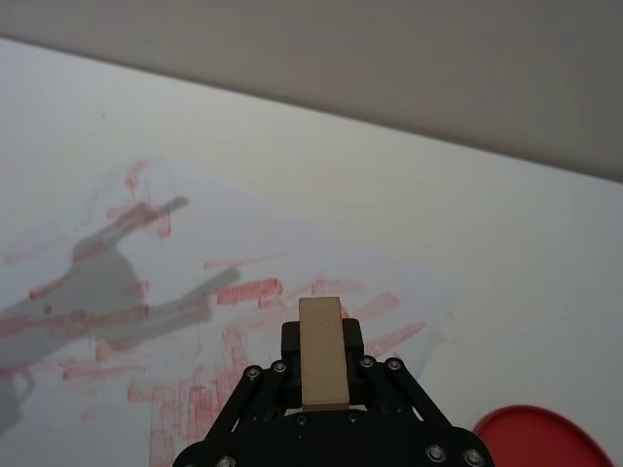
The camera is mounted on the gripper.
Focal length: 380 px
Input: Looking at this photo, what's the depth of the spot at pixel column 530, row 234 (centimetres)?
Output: ~27.5 cm
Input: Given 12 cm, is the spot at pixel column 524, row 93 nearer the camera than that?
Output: no
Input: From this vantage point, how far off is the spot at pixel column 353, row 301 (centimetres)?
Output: ~24.3 cm
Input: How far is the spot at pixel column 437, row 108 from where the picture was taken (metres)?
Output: ~0.331 m
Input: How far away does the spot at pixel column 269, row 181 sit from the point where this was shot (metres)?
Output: ~0.321 m
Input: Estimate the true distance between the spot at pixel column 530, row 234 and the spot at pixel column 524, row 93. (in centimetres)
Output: ~10.9 cm
